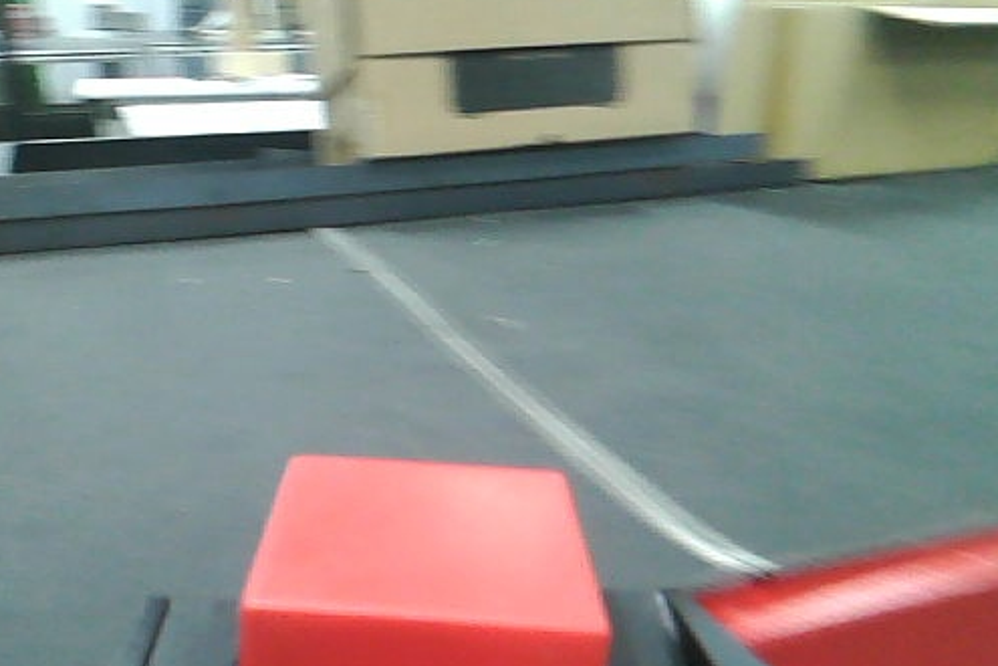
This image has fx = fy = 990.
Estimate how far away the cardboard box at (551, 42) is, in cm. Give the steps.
Real size ≈ 56.3 cm
Endpoints: (316, 54), (691, 35)
Size in pixels = √((691 − 316)² + (54 − 35)²) = 375 px
Distance from the camera = focal length × real size / size in pixels = 990 × 56.3 / 375 = 148.6 cm
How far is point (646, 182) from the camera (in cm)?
152.8
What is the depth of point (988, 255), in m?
1.175
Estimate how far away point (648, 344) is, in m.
0.928
